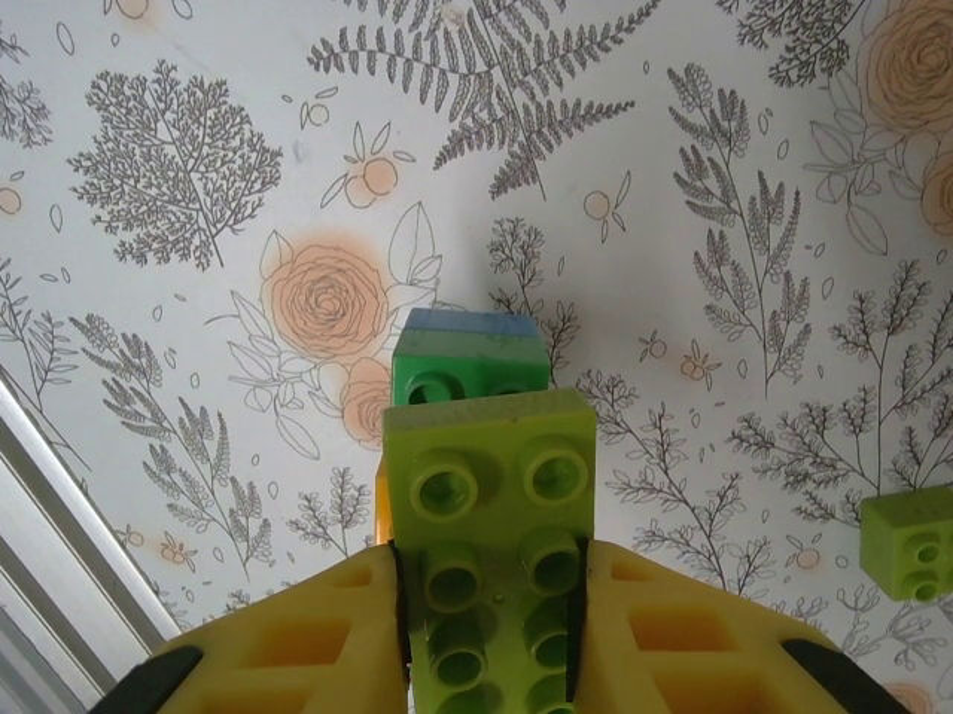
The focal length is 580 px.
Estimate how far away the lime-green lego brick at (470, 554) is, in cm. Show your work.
True size ≈ 2.7 cm
Endpoints: (401, 558), (578, 550)
Size in pixels = √((578 − 401)² + (558 − 550)²) = 177 px
Distance = focal length × true size ÷ size in pixels = 580 × 2.7 ÷ 177 = 8.8 cm
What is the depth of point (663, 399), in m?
0.201
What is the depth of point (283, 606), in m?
0.073
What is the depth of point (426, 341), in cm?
12.4
